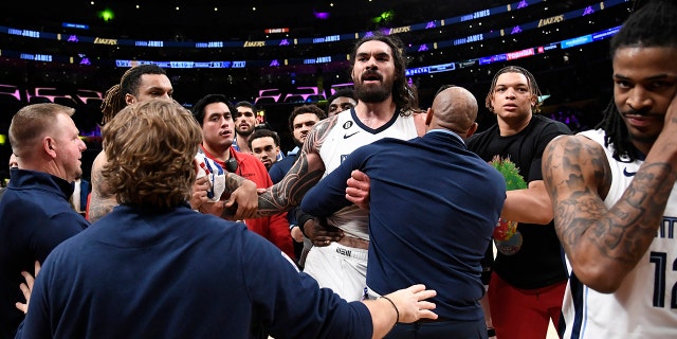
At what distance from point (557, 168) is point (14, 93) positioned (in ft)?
83.7

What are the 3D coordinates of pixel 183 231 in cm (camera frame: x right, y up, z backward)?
(-42, -17, -138)

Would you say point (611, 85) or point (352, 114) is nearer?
point (352, 114)

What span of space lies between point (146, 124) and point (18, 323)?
1357 mm

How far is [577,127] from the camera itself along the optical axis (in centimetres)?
2022

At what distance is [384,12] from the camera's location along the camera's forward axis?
95.4ft

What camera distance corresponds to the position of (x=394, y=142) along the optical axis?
2361mm

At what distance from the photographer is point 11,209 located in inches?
81.8

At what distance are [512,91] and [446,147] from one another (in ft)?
4.16

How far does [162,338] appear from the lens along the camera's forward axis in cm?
132

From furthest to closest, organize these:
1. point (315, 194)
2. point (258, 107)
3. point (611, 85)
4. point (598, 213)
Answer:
point (258, 107)
point (611, 85)
point (315, 194)
point (598, 213)

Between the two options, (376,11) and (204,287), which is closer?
(204,287)

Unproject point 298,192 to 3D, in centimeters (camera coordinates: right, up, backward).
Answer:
(-25, -14, -320)

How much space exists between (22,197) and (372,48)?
212cm

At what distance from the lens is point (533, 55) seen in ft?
76.7

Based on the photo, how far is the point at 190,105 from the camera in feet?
87.7

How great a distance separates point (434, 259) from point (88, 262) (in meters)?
1.33

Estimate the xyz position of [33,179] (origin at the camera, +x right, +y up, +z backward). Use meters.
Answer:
(-1.33, -0.04, -2.21)

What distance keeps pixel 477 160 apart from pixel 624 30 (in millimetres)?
928

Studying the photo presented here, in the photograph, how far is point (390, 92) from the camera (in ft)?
10.6

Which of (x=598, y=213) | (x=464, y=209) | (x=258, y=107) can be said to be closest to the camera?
(x=598, y=213)

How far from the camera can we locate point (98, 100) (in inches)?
958

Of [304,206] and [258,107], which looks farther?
[258,107]
